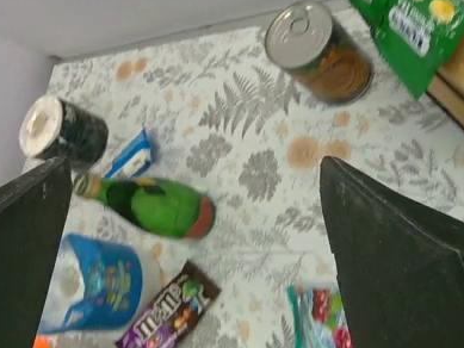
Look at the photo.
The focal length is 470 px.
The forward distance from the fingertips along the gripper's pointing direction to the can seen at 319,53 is 24 centimeters.
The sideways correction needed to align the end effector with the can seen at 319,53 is 11 centimeters to the right.
